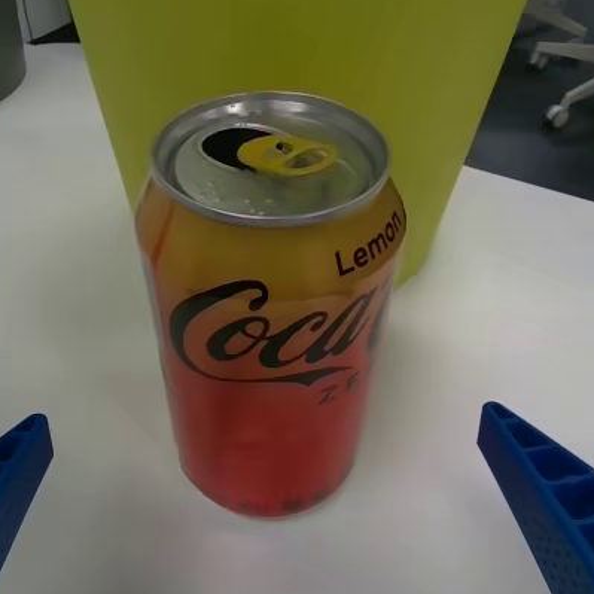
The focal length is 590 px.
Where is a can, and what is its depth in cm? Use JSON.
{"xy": [270, 259], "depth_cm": 11.4}
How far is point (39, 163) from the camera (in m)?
0.35
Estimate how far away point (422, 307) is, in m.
0.26
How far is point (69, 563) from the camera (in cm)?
17.4
